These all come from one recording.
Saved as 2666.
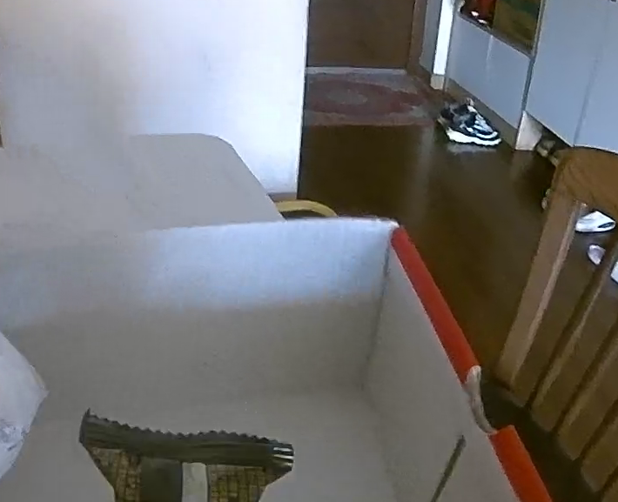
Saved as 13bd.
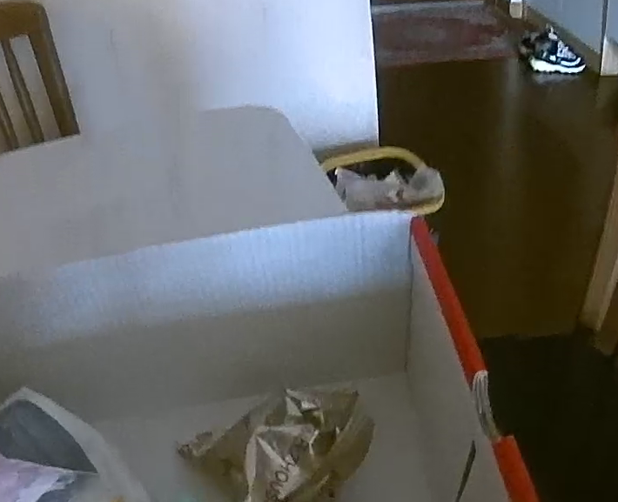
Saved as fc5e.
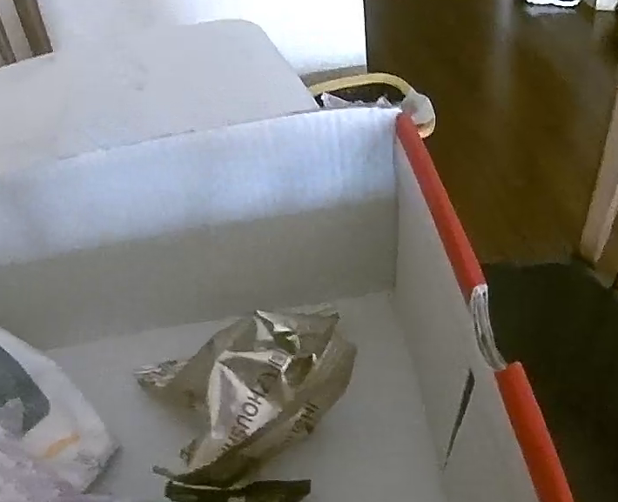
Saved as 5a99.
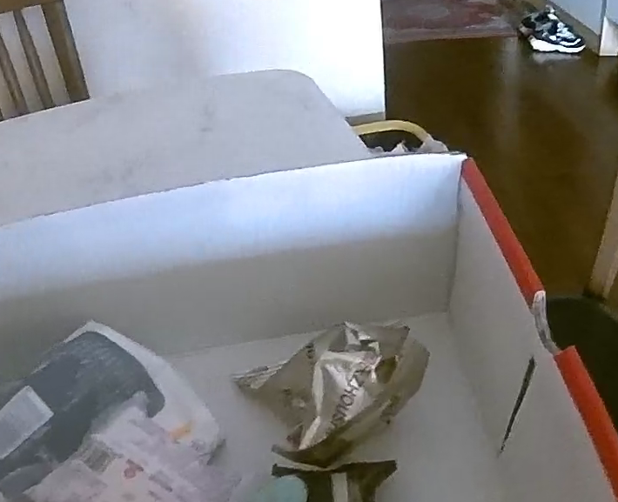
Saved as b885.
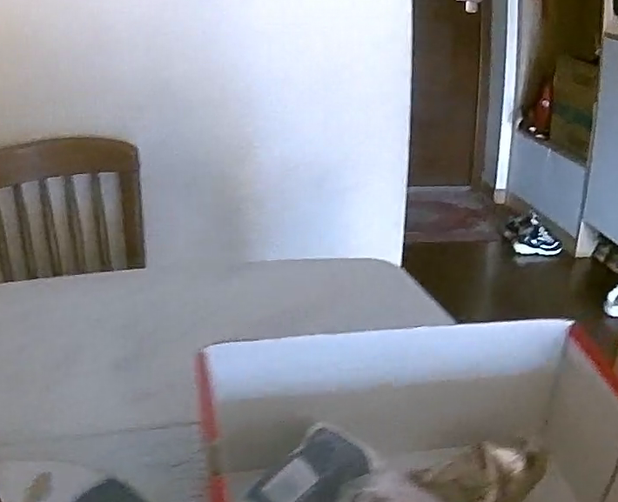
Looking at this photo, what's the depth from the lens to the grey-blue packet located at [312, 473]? 14.7 in
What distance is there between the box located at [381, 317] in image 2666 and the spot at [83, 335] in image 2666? 5.7 in
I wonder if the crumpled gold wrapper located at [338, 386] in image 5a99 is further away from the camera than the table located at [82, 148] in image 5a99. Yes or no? no
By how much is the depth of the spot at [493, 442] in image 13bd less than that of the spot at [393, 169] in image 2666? 83.8 in
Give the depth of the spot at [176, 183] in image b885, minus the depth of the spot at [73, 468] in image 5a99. 44.8 in
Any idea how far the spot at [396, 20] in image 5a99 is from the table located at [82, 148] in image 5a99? 90.3 in
